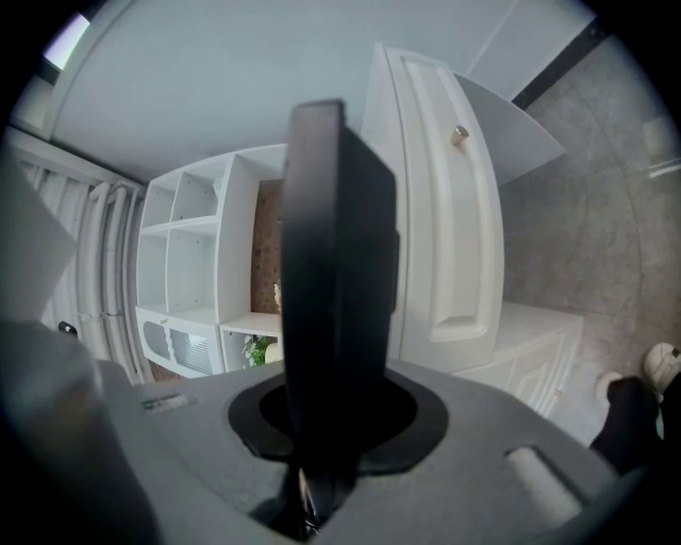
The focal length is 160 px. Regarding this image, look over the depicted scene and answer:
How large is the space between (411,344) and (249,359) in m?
0.67

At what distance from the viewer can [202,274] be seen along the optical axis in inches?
29.22

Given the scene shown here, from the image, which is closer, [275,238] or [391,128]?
[391,128]

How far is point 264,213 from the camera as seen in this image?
843 millimetres

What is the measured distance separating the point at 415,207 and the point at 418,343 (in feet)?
0.46

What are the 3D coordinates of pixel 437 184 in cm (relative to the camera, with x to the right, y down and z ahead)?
(10.0, -9.3, 14.1)

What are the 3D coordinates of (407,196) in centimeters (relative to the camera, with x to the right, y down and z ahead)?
(6.3, -7.5, 14.1)

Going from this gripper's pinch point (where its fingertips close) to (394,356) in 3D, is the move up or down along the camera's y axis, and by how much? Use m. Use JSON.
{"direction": "down", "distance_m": 0.032}

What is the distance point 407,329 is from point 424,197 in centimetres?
13.3

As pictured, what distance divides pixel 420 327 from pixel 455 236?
0.10 metres

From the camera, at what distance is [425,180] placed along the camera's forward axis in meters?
0.14

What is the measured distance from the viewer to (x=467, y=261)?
5.80 inches

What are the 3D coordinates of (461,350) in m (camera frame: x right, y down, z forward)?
(0.142, 0.092, 0.155)

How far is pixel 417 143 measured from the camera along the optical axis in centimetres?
13.8

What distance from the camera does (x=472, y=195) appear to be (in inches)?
5.62

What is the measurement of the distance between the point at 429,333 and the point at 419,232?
10.5cm

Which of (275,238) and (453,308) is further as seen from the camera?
(275,238)

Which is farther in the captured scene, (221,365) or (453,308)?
(221,365)

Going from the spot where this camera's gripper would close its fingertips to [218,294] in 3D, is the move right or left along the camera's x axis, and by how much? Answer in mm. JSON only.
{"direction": "left", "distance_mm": 462}

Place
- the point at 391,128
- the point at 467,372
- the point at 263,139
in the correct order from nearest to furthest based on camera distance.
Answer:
the point at 391,128 < the point at 467,372 < the point at 263,139

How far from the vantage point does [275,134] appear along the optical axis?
47.5 centimetres

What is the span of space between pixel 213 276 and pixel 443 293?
1.01m

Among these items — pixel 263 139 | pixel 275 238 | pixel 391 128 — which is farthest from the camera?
pixel 275 238

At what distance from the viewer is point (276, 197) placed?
846 millimetres

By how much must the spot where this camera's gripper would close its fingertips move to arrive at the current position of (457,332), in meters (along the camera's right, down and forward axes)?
(0.137, 0.014, 0.046)

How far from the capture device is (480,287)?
0.15m

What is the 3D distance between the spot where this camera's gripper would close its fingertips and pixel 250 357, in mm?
645
